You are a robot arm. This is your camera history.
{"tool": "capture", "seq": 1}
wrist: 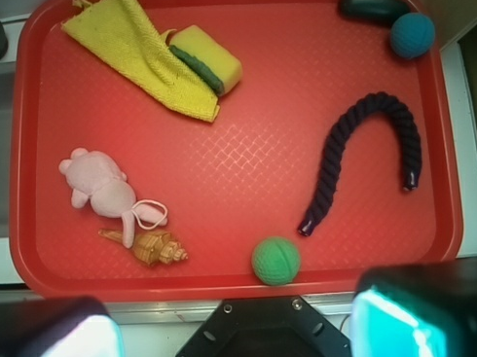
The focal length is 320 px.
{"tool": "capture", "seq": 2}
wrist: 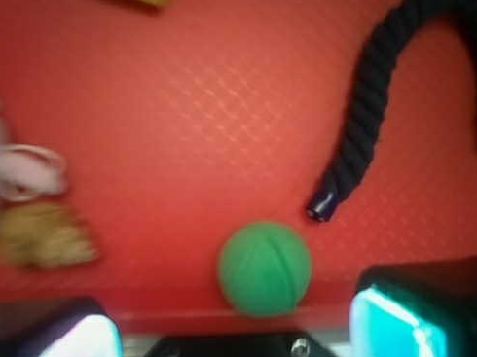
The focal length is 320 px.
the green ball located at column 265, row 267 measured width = 1.6 inches.
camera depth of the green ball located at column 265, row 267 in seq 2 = 5.3 inches.
